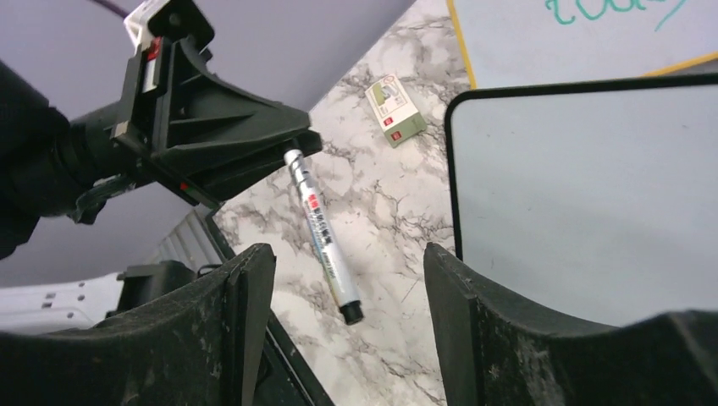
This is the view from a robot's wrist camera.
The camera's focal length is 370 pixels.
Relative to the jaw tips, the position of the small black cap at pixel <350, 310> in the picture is lower.
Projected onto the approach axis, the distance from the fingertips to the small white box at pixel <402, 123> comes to 31.7 cm.
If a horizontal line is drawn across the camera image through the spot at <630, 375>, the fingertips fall above it.
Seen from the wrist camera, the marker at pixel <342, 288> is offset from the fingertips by 0.3 cm left.
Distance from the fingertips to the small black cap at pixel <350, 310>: 2.6 cm.
